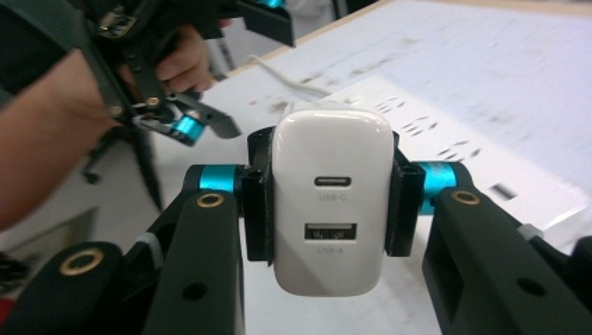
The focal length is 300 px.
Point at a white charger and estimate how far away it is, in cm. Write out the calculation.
Pixel: (334, 141)
Endpoints: (274, 196), (387, 201)
Size in pixels = √((387 - 274)² + (201 - 196)²) = 113 px
Real size ≈ 3.4 cm
Depth = focal length × real size / size in pixels = 300 × 3.4 / 113 = 9.0 cm
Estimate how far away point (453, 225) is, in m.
0.07
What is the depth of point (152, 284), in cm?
6.2
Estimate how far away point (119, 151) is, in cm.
194.1
